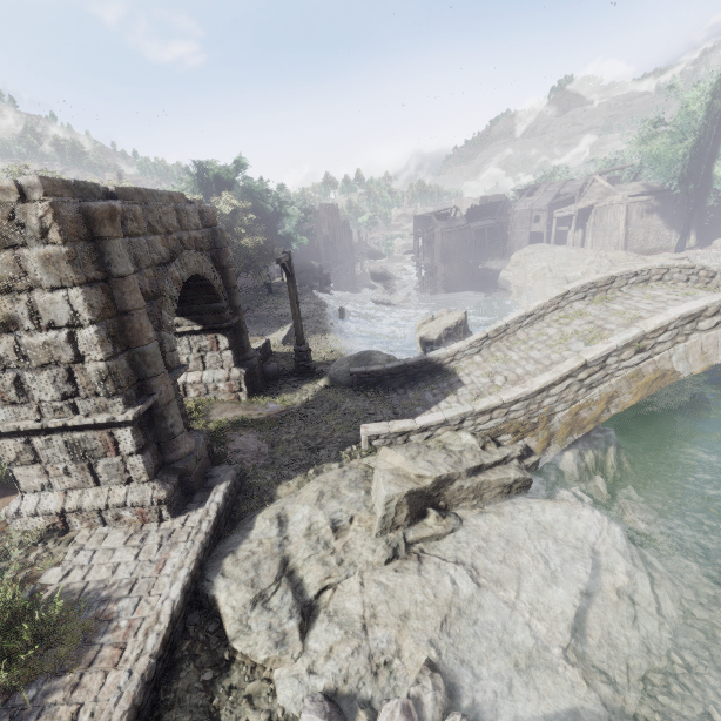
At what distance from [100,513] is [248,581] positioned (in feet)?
10.9

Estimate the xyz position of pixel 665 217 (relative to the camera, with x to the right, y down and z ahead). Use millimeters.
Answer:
(29668, -13929, 36939)

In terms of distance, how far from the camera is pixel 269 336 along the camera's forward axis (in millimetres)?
21167

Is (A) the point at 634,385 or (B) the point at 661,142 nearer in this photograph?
(A) the point at 634,385

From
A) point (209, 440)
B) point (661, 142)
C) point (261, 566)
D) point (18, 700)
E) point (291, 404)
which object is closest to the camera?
point (18, 700)

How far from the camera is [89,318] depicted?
5.89 metres

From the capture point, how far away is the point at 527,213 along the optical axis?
5097 centimetres

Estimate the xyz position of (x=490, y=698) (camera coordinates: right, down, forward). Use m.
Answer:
(1.82, 4.74, 5.38)

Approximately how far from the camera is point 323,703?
4871mm

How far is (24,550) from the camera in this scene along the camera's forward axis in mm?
6635

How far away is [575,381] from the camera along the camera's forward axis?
9.22 metres

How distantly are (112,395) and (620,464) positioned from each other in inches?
496

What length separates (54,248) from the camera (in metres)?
5.48

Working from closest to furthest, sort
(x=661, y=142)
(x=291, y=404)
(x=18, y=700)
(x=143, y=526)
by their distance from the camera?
(x=18, y=700), (x=143, y=526), (x=291, y=404), (x=661, y=142)

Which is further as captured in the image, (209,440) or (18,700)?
(209,440)

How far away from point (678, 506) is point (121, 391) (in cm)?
1277

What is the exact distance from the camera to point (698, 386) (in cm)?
1458

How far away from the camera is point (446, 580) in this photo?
258 inches

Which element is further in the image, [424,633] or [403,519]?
[403,519]

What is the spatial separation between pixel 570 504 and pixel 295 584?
19.2 ft

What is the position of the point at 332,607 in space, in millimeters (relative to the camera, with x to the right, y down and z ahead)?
(-452, 3994, 6124)

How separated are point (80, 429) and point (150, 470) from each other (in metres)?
1.40

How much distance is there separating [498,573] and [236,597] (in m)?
4.50
